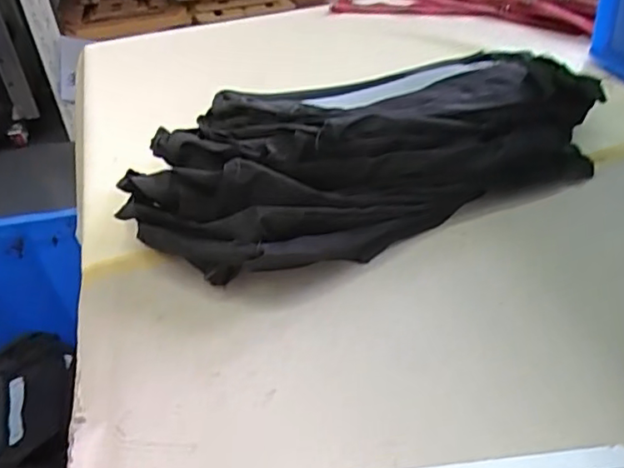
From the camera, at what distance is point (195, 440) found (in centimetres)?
24.9

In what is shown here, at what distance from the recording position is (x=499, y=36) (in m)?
0.63

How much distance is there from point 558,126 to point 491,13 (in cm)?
32.8

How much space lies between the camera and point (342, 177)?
321 mm

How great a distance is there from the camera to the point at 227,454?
9.58 inches

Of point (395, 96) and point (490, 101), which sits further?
point (395, 96)

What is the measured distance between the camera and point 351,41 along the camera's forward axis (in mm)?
721

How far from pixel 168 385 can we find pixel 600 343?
0.22 meters

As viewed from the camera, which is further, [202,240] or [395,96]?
[395,96]

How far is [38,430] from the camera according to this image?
1.15 meters

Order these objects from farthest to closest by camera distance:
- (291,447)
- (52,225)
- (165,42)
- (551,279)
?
(52,225) > (165,42) > (551,279) > (291,447)

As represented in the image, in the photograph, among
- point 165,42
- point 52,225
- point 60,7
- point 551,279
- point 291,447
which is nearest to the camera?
point 291,447

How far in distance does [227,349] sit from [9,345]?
1034mm

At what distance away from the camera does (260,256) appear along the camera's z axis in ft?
0.94

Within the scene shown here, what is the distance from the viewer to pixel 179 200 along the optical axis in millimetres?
310

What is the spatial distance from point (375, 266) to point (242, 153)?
0.313 ft

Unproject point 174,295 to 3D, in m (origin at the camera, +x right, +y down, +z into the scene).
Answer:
(-0.074, 0.033, 0.322)

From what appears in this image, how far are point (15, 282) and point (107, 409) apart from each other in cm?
96.0

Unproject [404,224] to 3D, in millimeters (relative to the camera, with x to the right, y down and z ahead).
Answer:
(52, -5, 336)

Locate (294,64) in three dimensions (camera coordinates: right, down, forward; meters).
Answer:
(-0.022, -0.211, 0.748)

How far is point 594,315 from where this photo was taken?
0.32m

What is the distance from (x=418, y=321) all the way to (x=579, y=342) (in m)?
0.08
